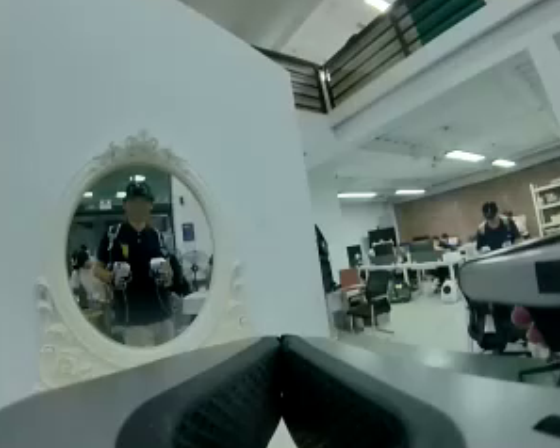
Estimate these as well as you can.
Prompt: Which is nearer to us in this shot, point <153, 223> or point <53, 192>? Answer in a sentence.
Response: Measured from the camera, the closer of point <153, 223> and point <53, 192> is point <53, 192>.

Prompt: Looking at this photo, what's the depth of point <381, 44>? Answer in a sentence.
Response: From the viewpoint of this photo, point <381, 44> is 290.5cm away.

Prompt: Depth difference? point <180, 217> vs. point <51, 287>. Answer in a sentence.
Response: Point <180, 217> sits deeper in the scene than point <51, 287>, by 28.3cm.

